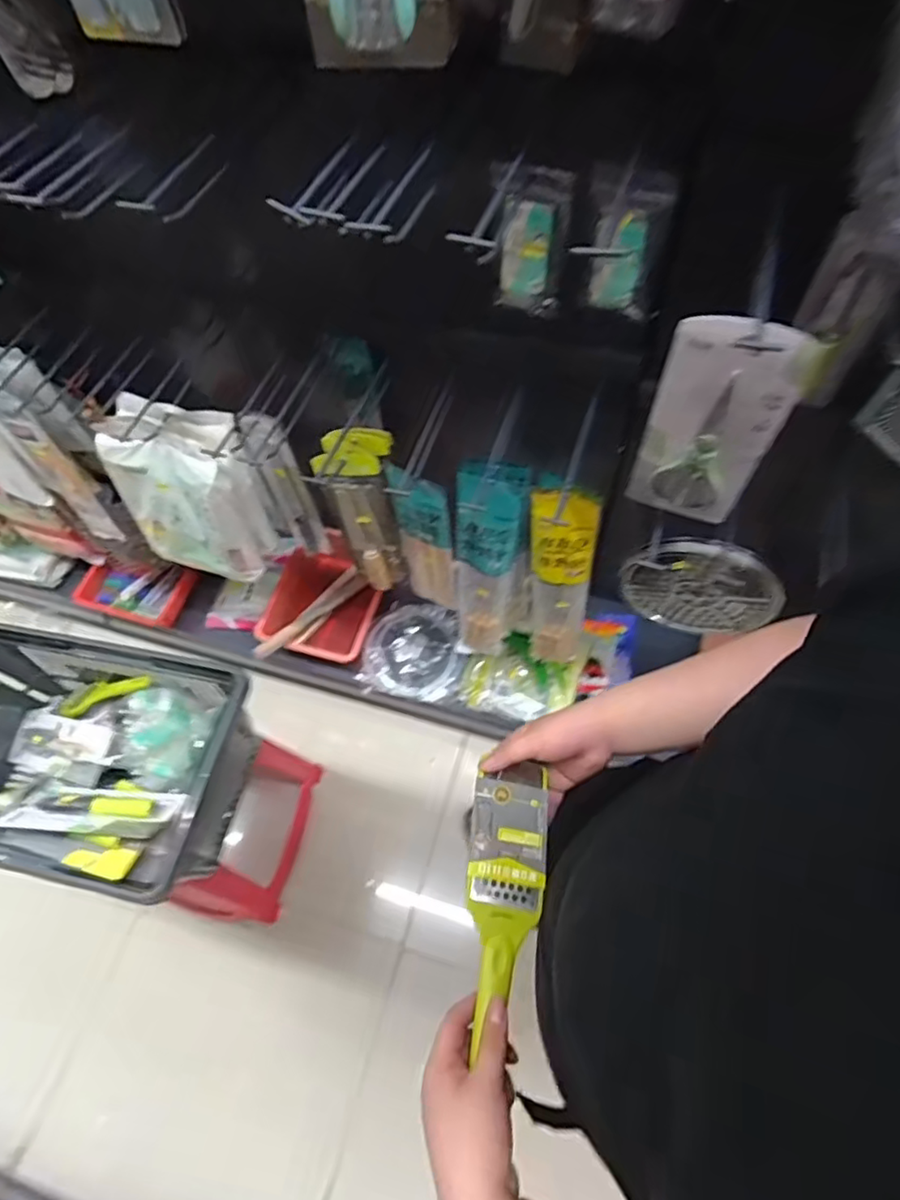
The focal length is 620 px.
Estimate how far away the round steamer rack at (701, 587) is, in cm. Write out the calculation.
Edges: (618, 579), (785, 595)
Real size across the line of sight ~ 24.9 cm
Size in pixels = sqrt((785 - 618)**2 + (595 - 579)**2) = 168 px
Depth = focal length * real size / size in pixels = 620 * 24.9 / 168 = 91.9 cm
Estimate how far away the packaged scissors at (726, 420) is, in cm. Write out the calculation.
Edges: (756, 318), (693, 520)
Real size across the line of sight ~ 22.7 cm
Size in pixels = sqrt((756 - 693)**2 + (520 - 318)**2) = 212 px
Depth = focal length * real size / size in pixels = 620 * 22.7 / 212 = 66.4 cm
